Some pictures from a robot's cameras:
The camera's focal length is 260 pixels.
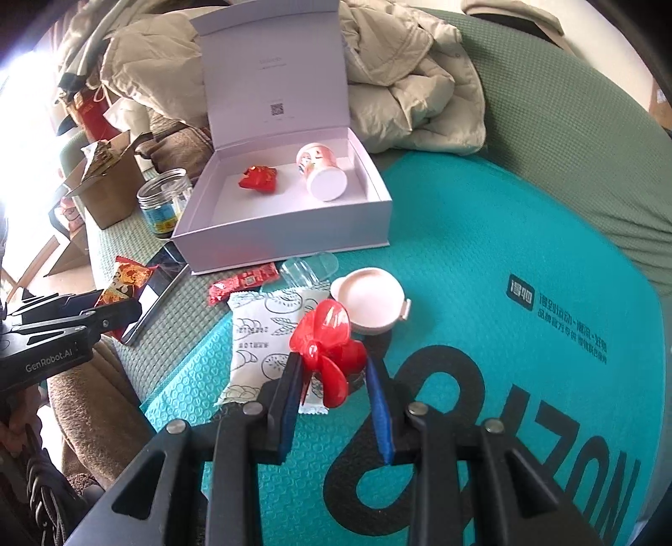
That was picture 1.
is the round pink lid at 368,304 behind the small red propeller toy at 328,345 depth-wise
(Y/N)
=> Y.
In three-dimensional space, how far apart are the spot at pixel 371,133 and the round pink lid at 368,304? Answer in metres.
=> Looks like 0.306 meters.
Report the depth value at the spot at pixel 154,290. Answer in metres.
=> I'd estimate 0.251 meters.
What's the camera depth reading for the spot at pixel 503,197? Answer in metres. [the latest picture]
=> It's 0.333 meters away.
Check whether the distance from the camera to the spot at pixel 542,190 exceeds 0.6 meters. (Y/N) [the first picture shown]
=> N.
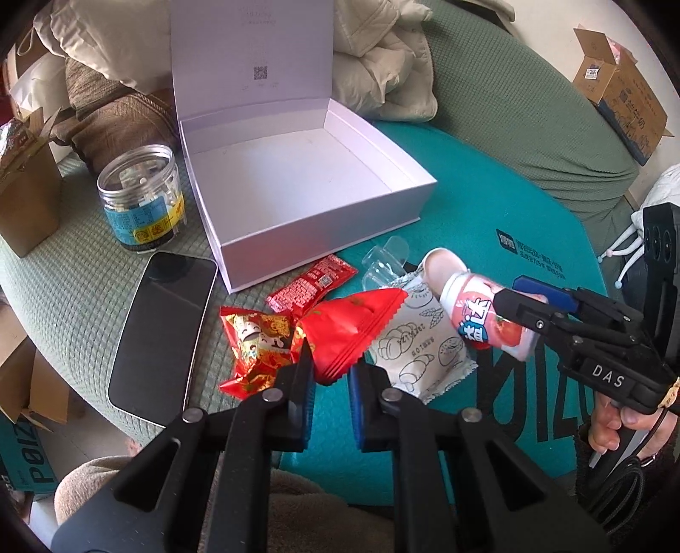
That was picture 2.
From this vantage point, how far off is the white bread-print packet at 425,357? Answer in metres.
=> The white bread-print packet at 425,357 sits about 0.160 meters away.
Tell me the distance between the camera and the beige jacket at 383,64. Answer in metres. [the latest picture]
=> It's roughly 0.338 meters from the lens.
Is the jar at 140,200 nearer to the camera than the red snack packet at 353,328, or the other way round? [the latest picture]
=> The red snack packet.
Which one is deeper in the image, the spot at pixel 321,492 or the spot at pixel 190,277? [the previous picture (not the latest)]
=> That's the spot at pixel 190,277.
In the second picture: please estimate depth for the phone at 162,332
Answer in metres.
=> About 0.169 meters.
